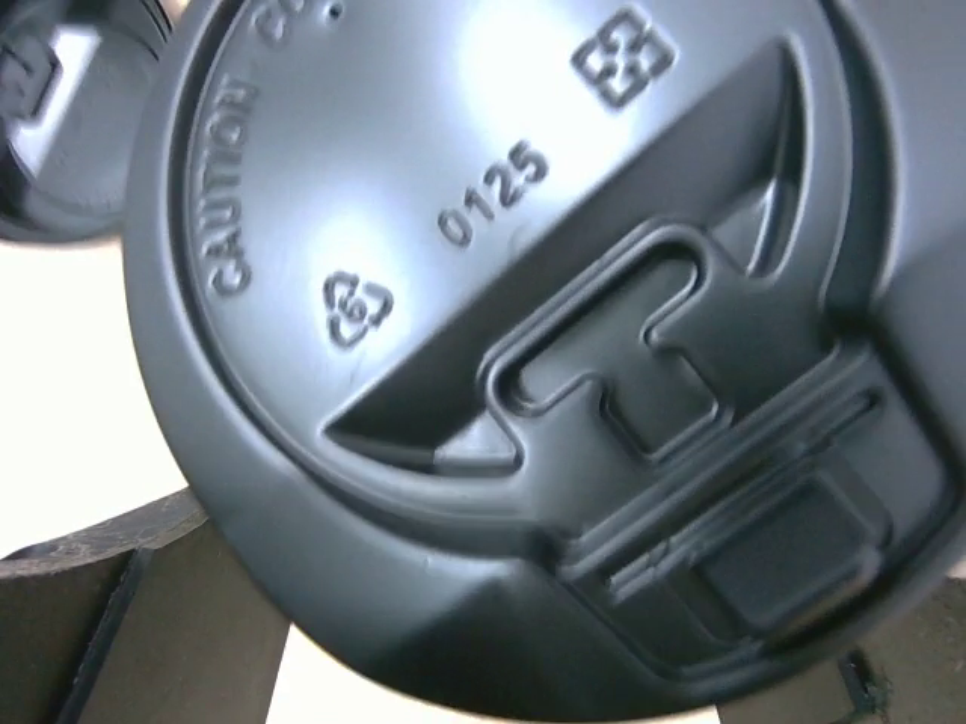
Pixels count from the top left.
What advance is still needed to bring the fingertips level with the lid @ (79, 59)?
The lid @ (79, 59): 109 millimetres.

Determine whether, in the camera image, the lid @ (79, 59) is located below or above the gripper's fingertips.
In the camera image, the lid @ (79, 59) is above the gripper's fingertips.

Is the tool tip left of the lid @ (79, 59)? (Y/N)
N

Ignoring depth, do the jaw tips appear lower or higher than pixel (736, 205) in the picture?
The jaw tips are lower in the picture.

